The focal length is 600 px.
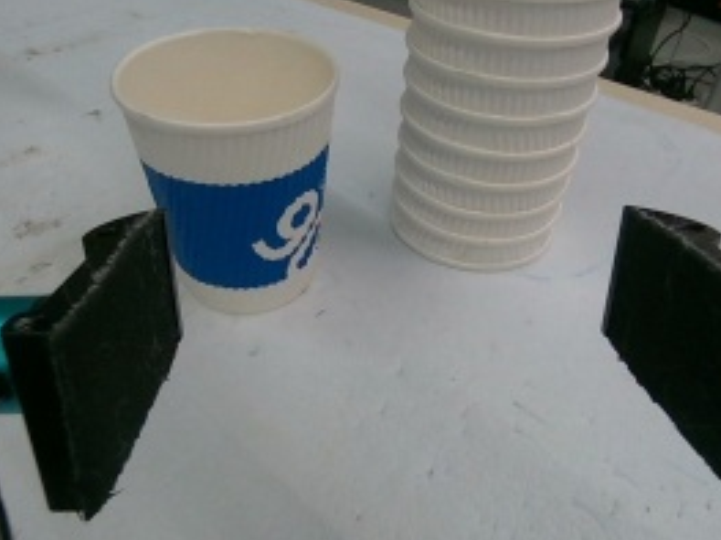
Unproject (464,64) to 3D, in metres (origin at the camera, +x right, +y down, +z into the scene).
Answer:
(0.037, -0.073, 0.214)

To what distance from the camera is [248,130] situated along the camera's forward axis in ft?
0.596

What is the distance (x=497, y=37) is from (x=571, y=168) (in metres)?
0.074

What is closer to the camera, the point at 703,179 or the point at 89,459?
the point at 89,459

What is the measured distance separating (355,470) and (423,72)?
0.488ft

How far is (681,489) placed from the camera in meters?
0.193

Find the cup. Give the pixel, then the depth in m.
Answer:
(237,165), 0.191 m

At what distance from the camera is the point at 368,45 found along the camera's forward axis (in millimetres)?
463

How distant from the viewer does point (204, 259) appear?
221 millimetres

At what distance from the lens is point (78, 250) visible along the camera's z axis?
0.882 feet

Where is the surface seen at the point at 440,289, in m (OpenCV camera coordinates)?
(0.034, 0.008, 0.259)

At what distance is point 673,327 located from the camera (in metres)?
0.093

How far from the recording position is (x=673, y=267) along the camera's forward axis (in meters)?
0.093

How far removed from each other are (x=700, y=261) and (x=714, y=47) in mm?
2594

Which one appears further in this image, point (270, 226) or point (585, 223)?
point (585, 223)

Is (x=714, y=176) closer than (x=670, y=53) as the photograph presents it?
Yes

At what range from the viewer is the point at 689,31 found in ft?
7.679

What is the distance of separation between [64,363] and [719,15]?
3.001 metres
